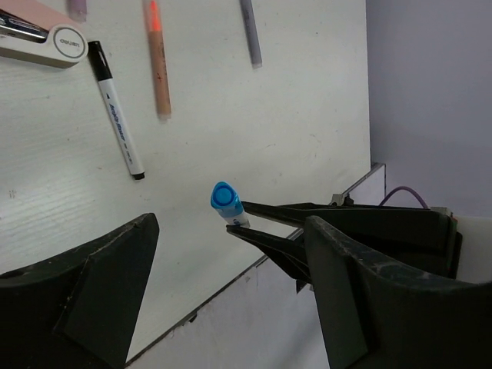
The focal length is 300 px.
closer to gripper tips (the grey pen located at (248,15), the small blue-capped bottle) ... The small blue-capped bottle
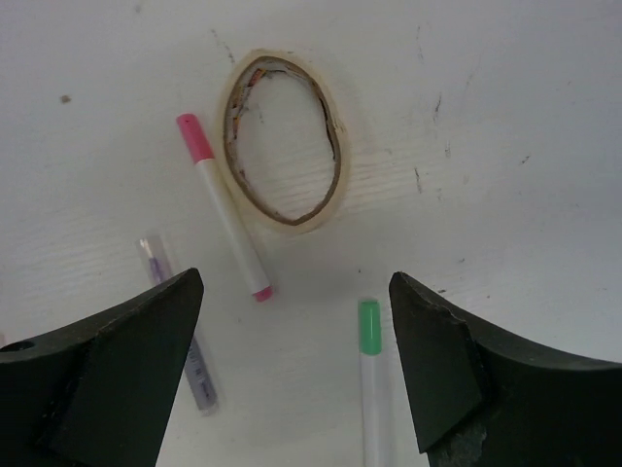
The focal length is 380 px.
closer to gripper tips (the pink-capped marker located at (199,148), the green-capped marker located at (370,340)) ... The green-capped marker
